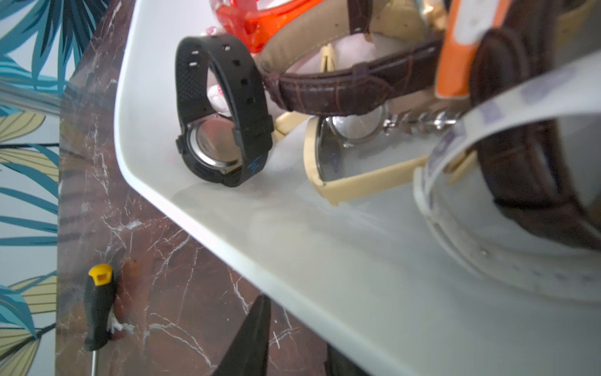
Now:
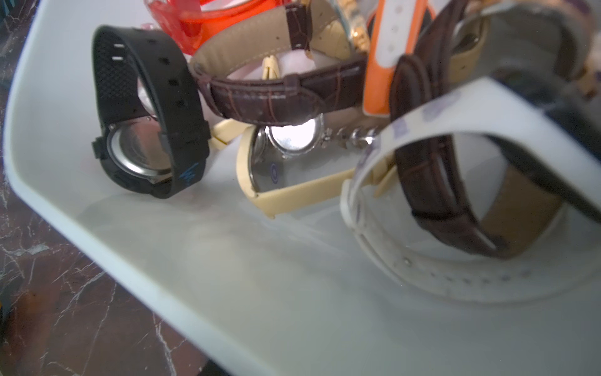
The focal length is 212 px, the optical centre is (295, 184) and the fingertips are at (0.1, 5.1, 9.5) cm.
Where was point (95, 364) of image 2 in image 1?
[186, 315]
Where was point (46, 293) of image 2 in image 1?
[143, 259]
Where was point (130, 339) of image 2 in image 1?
[213, 295]
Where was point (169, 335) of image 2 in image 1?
[246, 292]
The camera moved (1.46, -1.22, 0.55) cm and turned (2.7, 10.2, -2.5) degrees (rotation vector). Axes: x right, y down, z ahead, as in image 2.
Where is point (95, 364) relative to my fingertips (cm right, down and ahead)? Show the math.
Same point in image 1: (186, 315)
Lens distortion: small
Corrected for the turn = (186, 315) rotated by (-2.7, -10.2, 2.5) degrees = (121, 340)
Shift in x = 121 - 95 = 26 px
Pixels from centre = 121 - 295 = -174 px
Depth = (focal length * move right - pixels from centre * move ahead) / shift = (212 * 1.46 - (-174) * 0.55) / 26 = (309.52 - (-95.7)) / 26 = 405.22 / 26 = 15.6 cm
Right of the camera: about -14.7 cm
Down from the camera: about 12.4 cm
Offset = (right, down, depth) - fingertips = (-14.7, 12.4, 15.6) - (0.1, 5.1, 9.5) = (-14.8, 7.3, 6.1) cm
Between the fingers? no
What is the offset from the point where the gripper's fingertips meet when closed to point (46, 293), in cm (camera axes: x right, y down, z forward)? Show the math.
Same point in image 1: (143, 259)
Lens distortion: small, but non-square pixels can throw off triangulation
Estimated depth: about 18.3 cm
Right of the camera: about -21.6 cm
Down from the camera: about 8.8 cm
Offset = (right, down, depth) - fingertips = (-21.6, 8.8, 18.3) - (0.1, 5.1, 9.5) = (-21.7, 3.7, 8.8) cm
Between the fingers? no
